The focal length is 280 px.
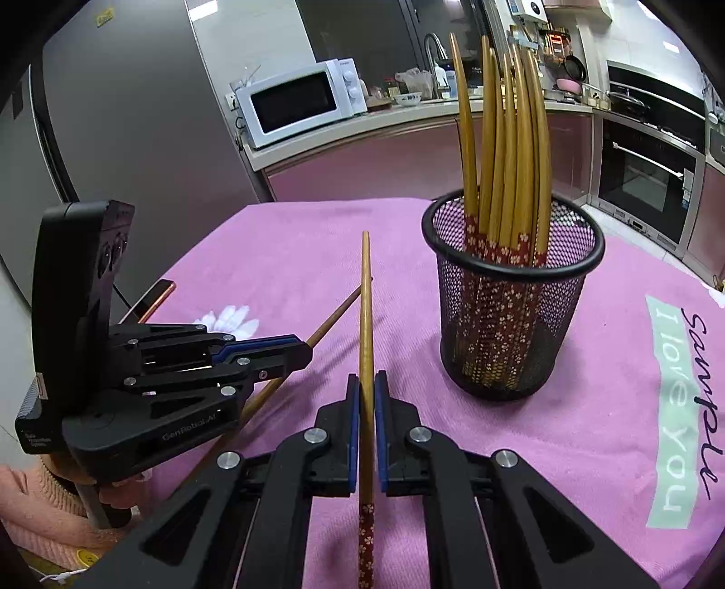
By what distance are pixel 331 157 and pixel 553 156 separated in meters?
1.294

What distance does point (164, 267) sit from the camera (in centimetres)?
60.9

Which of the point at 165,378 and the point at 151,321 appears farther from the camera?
the point at 151,321

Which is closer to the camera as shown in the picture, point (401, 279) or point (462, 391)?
point (462, 391)

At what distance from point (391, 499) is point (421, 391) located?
0.067m

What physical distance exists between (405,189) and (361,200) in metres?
0.626

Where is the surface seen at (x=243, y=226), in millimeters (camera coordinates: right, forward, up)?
(-215, 445, 156)

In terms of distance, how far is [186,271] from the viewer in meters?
0.392

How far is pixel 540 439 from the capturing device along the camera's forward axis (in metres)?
0.118

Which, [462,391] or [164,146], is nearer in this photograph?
[462,391]

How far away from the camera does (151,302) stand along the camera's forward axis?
0.340 metres

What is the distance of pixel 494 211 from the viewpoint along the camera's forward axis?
126 mm

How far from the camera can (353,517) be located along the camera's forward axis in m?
0.121

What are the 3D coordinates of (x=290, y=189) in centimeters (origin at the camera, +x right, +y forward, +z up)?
(-21.6, 74.0, 36.7)

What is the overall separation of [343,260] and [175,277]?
31.5cm

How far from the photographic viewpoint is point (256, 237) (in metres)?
0.394

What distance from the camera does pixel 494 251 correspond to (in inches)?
5.25

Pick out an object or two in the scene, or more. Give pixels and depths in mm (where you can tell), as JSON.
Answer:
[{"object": "pink sleeve", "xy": [55, 508]}, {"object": "phone", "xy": [152, 297], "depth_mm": 352}]
